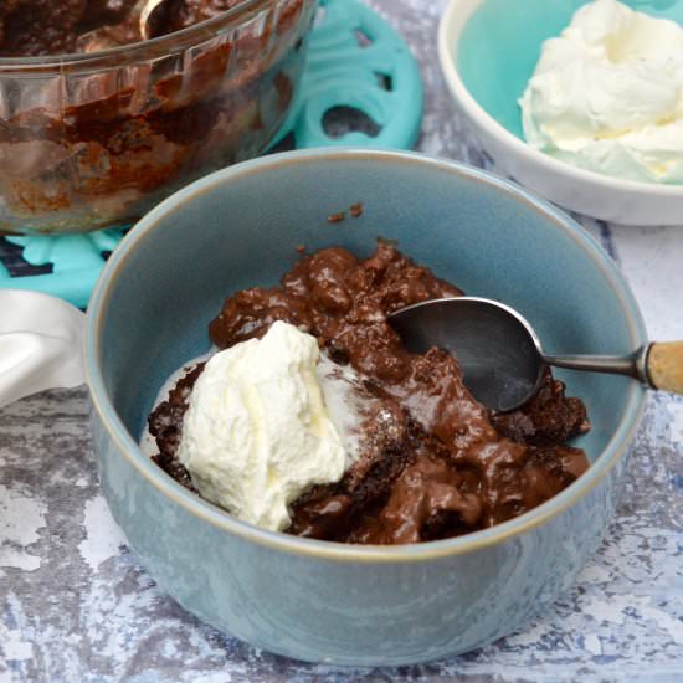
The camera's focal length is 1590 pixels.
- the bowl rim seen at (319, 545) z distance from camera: 35 cm.
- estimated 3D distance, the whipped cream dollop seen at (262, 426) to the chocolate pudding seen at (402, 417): 4 cm.
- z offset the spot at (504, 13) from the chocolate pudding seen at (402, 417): 13 cm.
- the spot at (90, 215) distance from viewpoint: 48 cm.
